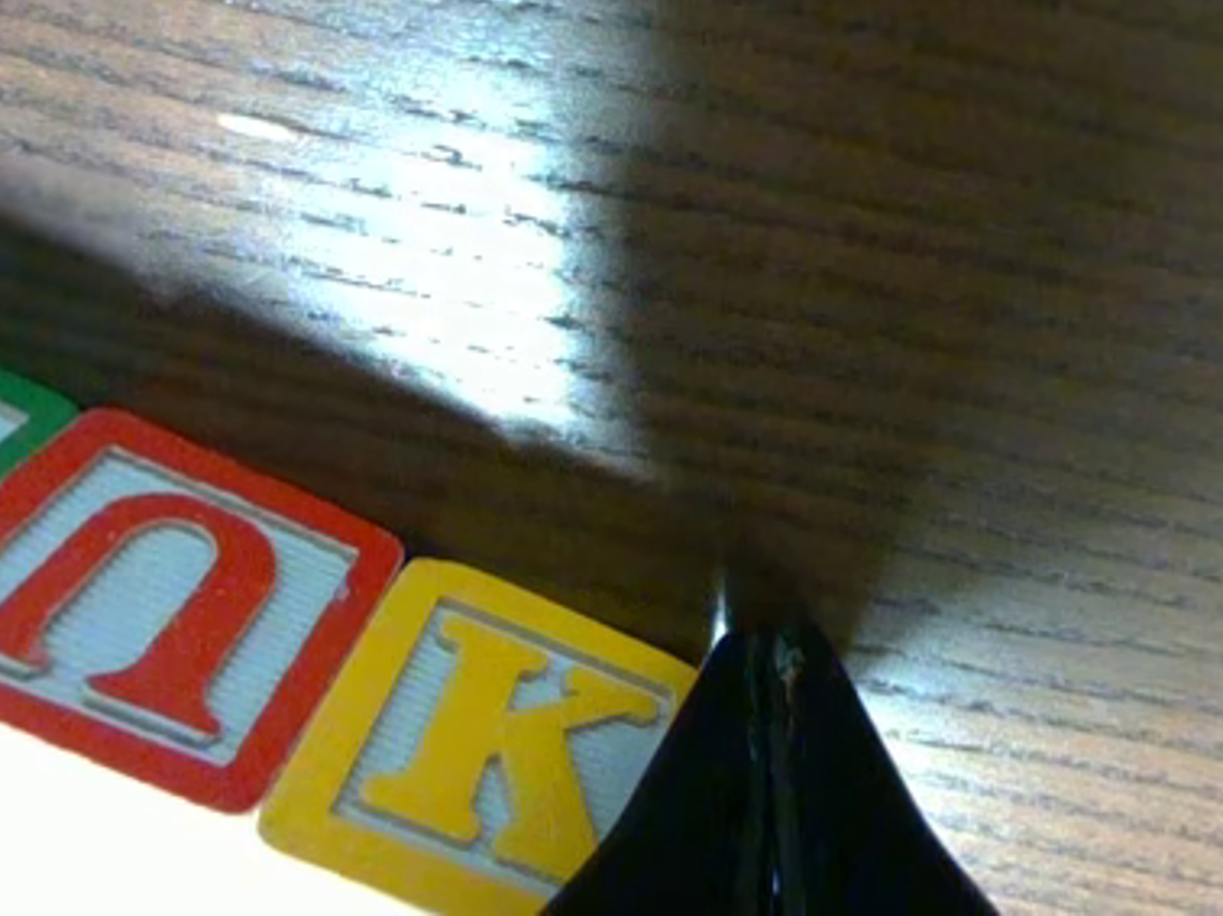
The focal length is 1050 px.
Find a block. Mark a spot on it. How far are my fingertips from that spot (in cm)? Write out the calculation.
Where the fingertips would meet: pixel (742, 715), depth ≈ 9.5 cm
Block: pixel (131, 606), depth ≈ 8.1 cm
Ahead = object depth - fingertip depth = 8.1 - 9.5 = -1.4 cm
Right of the fingertips ≈ -4.7 cm
Down from the fingertips ≈ -1.3 cm
Distance = √(ahead² + right² + down²) = √((-1.4)² + (-4.7)² + (-1.3)²) = 5.1 cm
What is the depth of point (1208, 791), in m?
0.10
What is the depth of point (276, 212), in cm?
8.1
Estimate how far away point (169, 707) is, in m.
0.08
